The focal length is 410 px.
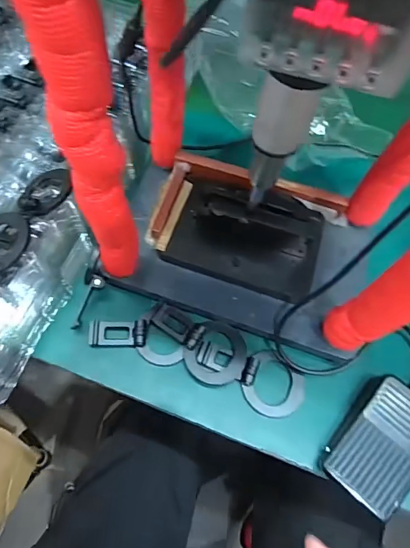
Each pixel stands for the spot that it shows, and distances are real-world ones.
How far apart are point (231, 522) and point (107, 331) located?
738 millimetres

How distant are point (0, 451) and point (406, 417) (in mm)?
510

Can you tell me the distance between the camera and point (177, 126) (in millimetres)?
390

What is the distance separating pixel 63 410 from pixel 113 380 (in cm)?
71.0

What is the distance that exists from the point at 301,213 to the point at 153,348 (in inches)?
7.41

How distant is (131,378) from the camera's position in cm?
40.9

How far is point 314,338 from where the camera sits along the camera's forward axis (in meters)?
0.388

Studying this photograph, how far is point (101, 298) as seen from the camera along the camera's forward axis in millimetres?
414

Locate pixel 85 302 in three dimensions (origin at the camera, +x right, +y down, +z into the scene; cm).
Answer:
(-12.0, 2.8, 40.8)

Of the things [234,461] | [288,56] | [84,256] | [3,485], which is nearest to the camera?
[288,56]

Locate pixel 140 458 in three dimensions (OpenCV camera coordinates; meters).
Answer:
(-0.076, 0.211, 0.494)

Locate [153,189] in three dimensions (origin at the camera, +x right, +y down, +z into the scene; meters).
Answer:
(-0.057, -0.093, 0.441)

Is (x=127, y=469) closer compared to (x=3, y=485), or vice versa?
(x=127, y=469)

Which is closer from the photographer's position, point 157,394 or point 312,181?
point 157,394

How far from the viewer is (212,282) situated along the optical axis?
0.440 meters

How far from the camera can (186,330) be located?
39.9 centimetres

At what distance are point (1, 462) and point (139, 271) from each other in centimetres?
37.6

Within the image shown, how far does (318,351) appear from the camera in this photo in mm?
387

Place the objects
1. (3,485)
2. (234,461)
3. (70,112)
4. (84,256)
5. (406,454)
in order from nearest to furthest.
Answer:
(70,112) < (406,454) < (84,256) < (3,485) < (234,461)

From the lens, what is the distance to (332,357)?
39.0 centimetres

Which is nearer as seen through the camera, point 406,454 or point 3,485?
point 406,454

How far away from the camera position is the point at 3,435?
0.581m

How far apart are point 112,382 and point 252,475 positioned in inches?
27.32
